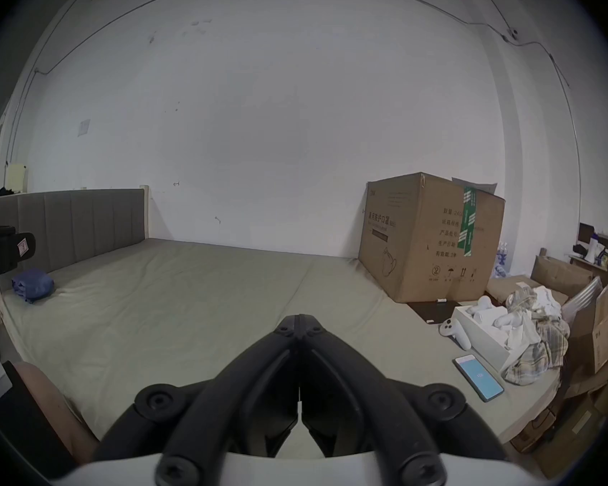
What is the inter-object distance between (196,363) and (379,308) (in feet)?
1.93

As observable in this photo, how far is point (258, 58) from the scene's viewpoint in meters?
1.00

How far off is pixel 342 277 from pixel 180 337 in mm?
719

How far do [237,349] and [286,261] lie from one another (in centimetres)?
68.9

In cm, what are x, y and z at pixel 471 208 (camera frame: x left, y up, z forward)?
(-68.4, 13.3, 64.2)

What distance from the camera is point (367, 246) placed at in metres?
1.15

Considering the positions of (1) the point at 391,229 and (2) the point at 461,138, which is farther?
(2) the point at 461,138

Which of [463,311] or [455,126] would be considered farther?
[455,126]

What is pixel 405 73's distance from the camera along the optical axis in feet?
3.37

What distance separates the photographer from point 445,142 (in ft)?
3.78

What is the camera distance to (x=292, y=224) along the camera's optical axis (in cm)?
125.8

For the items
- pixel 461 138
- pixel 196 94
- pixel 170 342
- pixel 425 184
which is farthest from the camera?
pixel 461 138

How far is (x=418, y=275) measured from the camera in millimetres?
701

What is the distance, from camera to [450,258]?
0.68 meters

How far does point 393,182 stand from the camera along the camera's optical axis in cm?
85.1

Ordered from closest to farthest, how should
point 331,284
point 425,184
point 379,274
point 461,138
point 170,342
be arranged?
point 170,342
point 425,184
point 331,284
point 379,274
point 461,138

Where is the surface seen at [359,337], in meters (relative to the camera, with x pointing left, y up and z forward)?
(-0.150, -0.257, 0.502)

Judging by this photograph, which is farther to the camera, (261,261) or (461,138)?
(461,138)

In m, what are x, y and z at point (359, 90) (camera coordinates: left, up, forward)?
(-0.381, 1.010, 1.073)

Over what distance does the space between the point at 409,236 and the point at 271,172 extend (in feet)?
2.87

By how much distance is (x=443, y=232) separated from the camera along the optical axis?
662mm

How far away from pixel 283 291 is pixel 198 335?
36.1 cm

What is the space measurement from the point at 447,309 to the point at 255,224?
112.6 centimetres
